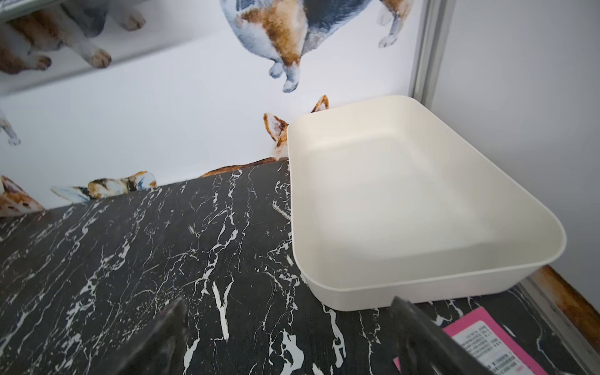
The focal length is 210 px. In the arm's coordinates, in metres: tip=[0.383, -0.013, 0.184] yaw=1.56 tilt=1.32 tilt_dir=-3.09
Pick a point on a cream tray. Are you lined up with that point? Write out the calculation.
Cream tray: pixel (362, 200)
Going straight down, the gripper lands: below the picture
Offset right in the picture ≈ 0.084 m
Offset up in the picture ≈ 0.212 m
Picture right, in the arm's axes = (cos(yaw), sin(yaw)) = (cos(1.56), sin(1.56)) = (0.011, 1.000)
Picture up, in the arm's axes = (-sin(yaw), cos(yaw)) = (-1.000, 0.011)
Move = offset right × picture right + offset up × picture up = 0.084 × (0.011, 1.000) + 0.212 × (-1.000, 0.011) = (-0.211, 0.086) m
Goal = tip + move = (0.383, -0.013) + (-0.211, 0.086) = (0.172, 0.073) m
Distance to move = √((-0.211)² + 0.086²) = 0.228 m
Lined up (within 0.02 m)? 0.228 ≥ 0.02, so no
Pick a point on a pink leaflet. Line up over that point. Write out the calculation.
Pink leaflet: pixel (483, 337)
Going straight down, the gripper lands: below the picture
Offset right in the picture ≈ 0.151 m
Offset up in the picture ≈ 0.026 m
Picture right, in the arm's axes = (cos(yaw), sin(yaw)) = (cos(1.56), sin(1.56)) = (0.011, 1.000)
Picture up, in the arm's axes = (-sin(yaw), cos(yaw)) = (-1.000, 0.011)
Move = offset right × picture right + offset up × picture up = 0.151 × (0.011, 1.000) + 0.026 × (-1.000, 0.011) = (-0.024, 0.151) m
Goal = tip + move = (0.383, -0.013) + (-0.024, 0.151) = (0.359, 0.138) m
Distance to move = √((-0.024)² + 0.151²) = 0.153 m
Already lined up (within 0.02 m)? 0.153 ≥ 0.02, so no
